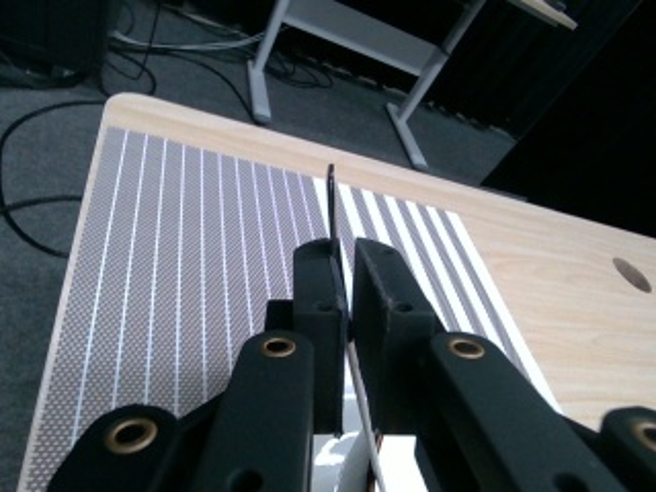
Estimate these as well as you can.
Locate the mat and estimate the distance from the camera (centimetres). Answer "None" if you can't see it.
column 177, row 255, 24 cm

